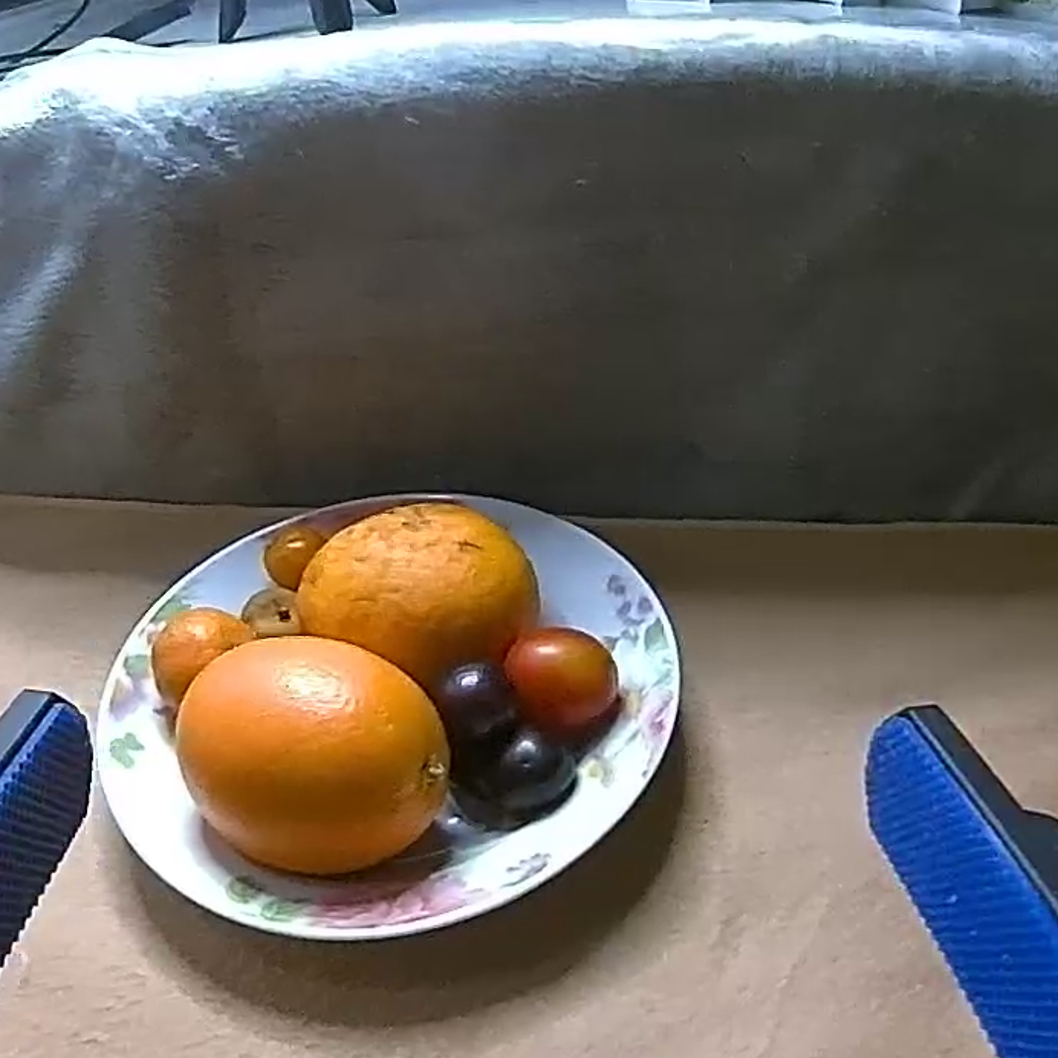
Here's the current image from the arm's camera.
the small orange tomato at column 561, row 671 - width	2.9 centimetres
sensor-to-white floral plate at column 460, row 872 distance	22.8 centimetres
